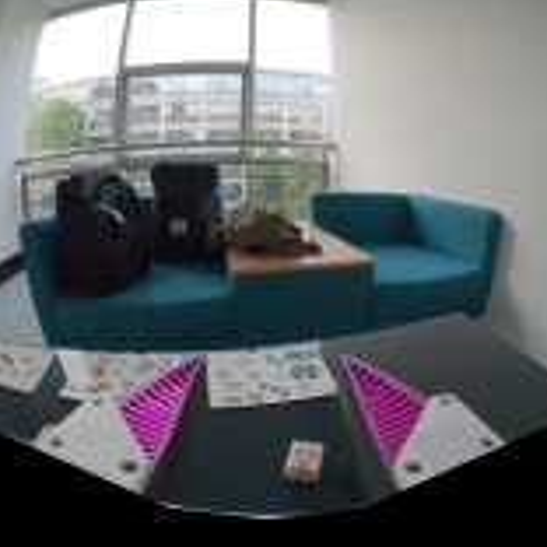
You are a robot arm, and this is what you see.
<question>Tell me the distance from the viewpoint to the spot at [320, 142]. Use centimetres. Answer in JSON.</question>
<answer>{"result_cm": 271.8}</answer>
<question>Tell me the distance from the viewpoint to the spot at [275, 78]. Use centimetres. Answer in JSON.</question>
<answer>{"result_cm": 259.8}</answer>
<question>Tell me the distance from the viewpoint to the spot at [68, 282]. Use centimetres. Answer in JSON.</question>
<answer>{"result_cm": 86.6}</answer>
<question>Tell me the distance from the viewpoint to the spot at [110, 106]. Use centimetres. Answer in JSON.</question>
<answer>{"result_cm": 239.7}</answer>
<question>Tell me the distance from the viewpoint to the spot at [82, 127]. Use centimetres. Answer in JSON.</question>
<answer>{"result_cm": 239.0}</answer>
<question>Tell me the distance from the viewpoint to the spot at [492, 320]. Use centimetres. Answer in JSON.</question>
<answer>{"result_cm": 113.7}</answer>
